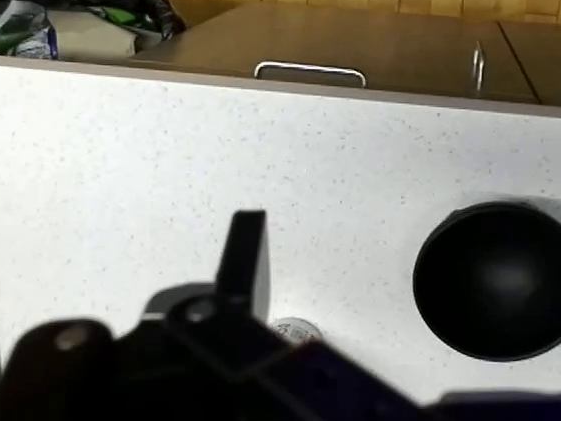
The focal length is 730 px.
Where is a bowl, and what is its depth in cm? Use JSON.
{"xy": [501, 281], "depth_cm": 55.0}
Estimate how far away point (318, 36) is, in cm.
98.3
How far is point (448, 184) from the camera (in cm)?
55.9
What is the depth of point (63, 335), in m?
0.106
